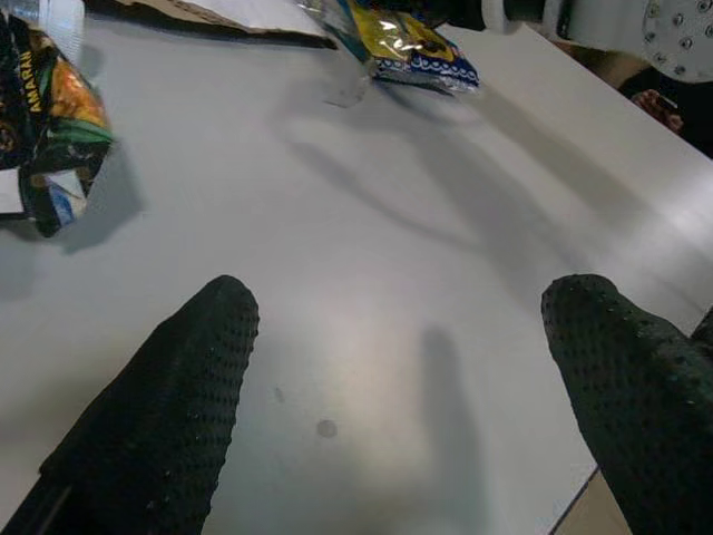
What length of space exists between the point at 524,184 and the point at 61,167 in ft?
0.806

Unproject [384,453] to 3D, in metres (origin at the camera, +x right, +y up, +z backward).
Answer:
(0.008, -0.055, -0.135)

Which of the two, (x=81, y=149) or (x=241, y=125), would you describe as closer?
(x=81, y=149)

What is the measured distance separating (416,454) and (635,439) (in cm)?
8.1

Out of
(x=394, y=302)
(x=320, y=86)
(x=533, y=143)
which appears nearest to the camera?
(x=394, y=302)

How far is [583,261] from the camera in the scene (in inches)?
9.94

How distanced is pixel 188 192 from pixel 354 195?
7.3cm

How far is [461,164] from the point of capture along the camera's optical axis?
0.876ft

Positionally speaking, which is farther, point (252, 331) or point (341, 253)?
point (341, 253)

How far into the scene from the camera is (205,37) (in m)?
0.246

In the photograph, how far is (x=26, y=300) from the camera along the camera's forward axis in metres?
0.122

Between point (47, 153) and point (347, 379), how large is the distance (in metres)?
0.106

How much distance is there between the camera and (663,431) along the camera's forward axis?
0.062 meters

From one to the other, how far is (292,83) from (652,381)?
23.4 cm

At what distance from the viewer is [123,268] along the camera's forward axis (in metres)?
0.139

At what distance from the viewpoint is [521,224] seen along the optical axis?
251mm

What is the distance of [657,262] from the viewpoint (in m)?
0.291

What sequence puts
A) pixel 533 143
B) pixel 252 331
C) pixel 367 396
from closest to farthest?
pixel 252 331, pixel 367 396, pixel 533 143

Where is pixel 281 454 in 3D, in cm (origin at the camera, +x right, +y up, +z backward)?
(-2.1, -5.0, -12.2)

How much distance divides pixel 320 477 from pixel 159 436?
0.075 meters

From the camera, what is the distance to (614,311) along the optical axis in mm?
77

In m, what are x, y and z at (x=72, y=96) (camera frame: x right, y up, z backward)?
(-0.078, 0.047, -0.124)

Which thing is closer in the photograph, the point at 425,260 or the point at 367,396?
the point at 367,396
